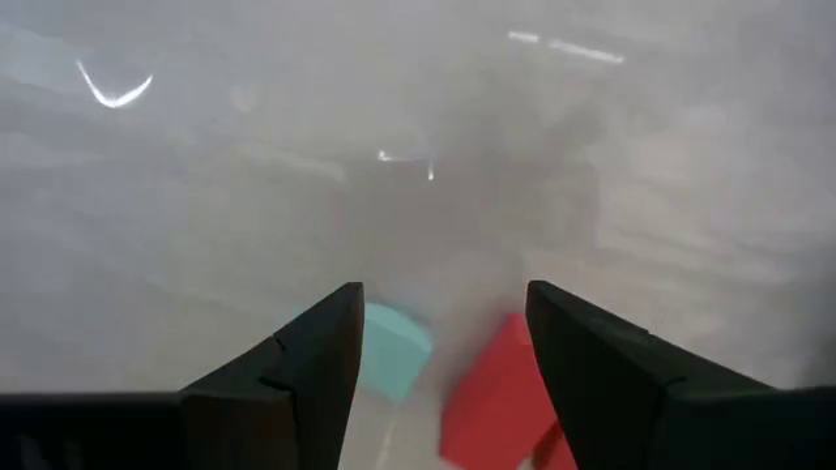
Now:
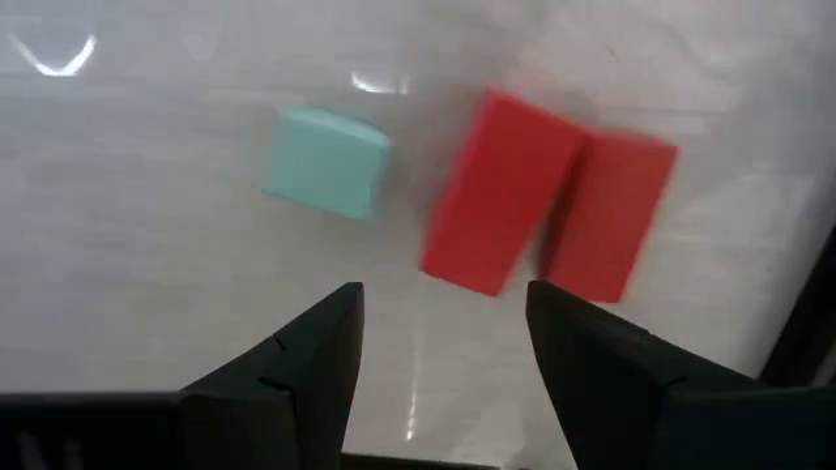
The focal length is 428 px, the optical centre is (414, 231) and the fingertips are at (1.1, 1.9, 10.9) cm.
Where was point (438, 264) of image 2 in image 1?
[455, 450]
